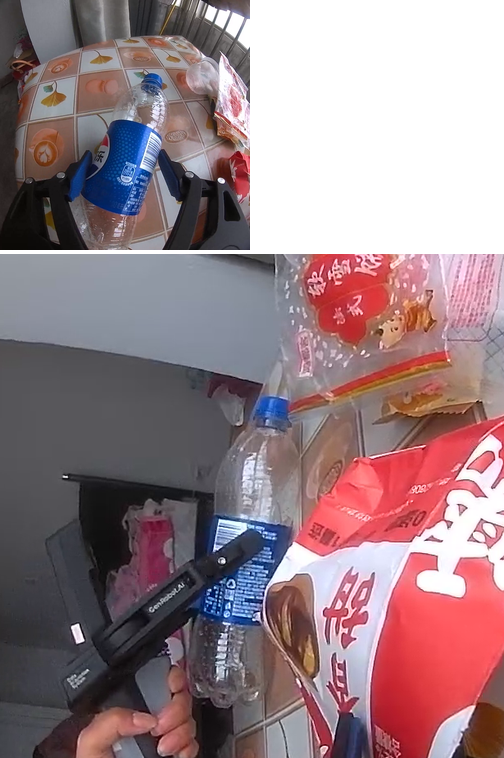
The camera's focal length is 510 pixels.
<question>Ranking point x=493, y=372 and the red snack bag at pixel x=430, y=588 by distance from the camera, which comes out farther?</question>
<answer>point x=493, y=372</answer>
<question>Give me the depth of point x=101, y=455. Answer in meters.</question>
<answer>2.36</answer>
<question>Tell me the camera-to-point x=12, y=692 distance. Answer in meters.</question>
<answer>4.07</answer>
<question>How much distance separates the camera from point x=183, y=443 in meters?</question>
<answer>2.31</answer>
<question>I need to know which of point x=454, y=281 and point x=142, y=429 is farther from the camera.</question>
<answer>point x=142, y=429</answer>
